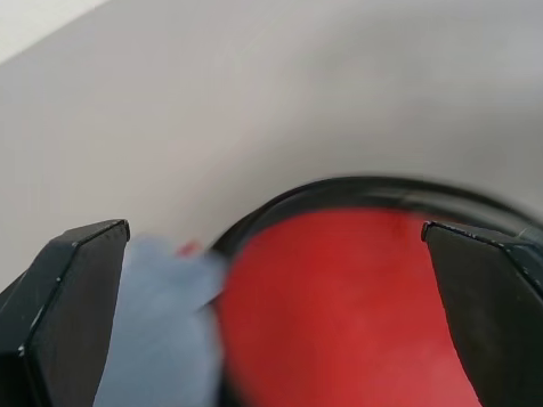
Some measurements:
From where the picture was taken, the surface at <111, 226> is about 3.8 inches away.
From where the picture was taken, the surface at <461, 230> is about 3.7 inches away.
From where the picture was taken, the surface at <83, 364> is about 2.8 inches away.
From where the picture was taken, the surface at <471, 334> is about 3.4 inches away.
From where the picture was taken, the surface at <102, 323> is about 3.3 inches away.
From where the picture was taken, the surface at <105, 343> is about 3.3 inches away.
